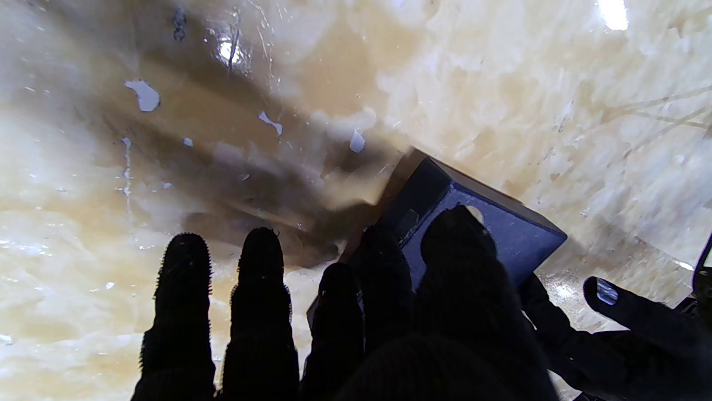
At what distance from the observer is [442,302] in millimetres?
62

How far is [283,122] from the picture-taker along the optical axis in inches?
5.36

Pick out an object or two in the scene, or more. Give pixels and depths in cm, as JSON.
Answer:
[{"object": "lid", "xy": [504, 223], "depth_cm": 16.6}]

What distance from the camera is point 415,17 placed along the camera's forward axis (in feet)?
0.45

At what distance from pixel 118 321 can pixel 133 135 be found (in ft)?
0.34

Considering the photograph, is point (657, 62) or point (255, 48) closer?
point (255, 48)

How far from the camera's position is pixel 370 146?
6.35 inches

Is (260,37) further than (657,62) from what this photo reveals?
No

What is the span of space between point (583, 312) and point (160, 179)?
551 mm

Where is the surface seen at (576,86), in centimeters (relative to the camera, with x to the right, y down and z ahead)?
(14.1, -7.3, 20.3)

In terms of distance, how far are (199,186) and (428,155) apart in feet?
0.40

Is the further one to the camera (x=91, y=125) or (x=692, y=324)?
(x=692, y=324)

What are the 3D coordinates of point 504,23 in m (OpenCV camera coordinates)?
(0.074, -0.088, 0.156)

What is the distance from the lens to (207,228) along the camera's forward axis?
0.15m

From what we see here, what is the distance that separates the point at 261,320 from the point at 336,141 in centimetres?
8.9

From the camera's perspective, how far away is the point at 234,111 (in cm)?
12.5

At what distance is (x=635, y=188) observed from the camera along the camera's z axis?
0.31m

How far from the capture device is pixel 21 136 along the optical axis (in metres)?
0.10
